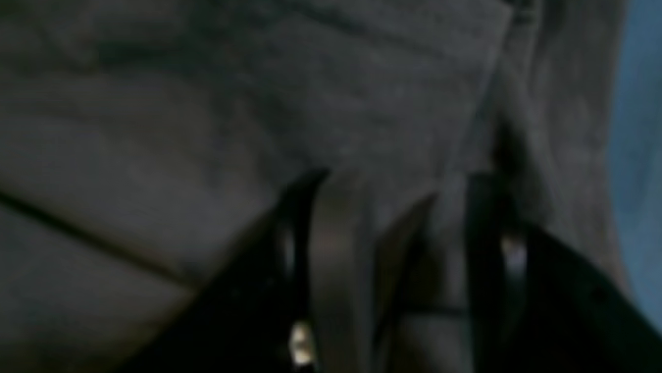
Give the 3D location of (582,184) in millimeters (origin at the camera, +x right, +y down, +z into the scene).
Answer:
(59, -1, 121)

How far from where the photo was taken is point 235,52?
129 mm

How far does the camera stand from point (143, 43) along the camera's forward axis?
12.6cm

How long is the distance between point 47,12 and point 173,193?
0.045 metres

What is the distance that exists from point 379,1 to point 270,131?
37mm

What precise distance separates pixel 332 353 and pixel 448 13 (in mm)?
76

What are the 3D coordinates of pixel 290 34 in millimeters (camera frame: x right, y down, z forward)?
(-8, -33, 125)

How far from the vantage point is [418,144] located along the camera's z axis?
12.2 centimetres

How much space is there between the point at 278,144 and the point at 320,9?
0.102 feet

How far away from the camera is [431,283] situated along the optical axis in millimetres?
125

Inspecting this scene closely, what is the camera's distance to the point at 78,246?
0.444 feet

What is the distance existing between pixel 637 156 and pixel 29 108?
0.478ft

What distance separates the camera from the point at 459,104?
11.9 centimetres

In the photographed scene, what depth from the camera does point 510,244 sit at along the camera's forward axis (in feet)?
0.258

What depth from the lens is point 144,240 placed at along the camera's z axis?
0.424 ft

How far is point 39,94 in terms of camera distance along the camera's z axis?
131mm

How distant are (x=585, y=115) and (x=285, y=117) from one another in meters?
0.069

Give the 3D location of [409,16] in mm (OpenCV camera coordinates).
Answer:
(18, -37, 119)
